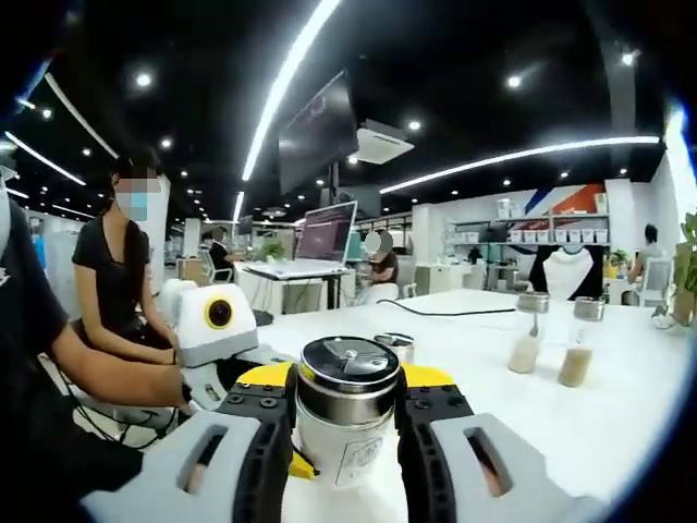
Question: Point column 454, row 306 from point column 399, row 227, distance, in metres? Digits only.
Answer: 5.34

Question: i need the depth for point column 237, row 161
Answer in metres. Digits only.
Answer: 3.96

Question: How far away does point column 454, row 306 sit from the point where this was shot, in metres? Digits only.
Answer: 0.72

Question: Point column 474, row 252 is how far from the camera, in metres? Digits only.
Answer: 4.76

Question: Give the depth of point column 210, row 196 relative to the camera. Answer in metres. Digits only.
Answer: 5.56

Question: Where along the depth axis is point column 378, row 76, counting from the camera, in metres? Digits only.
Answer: 1.98

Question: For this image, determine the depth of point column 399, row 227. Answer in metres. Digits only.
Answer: 5.86

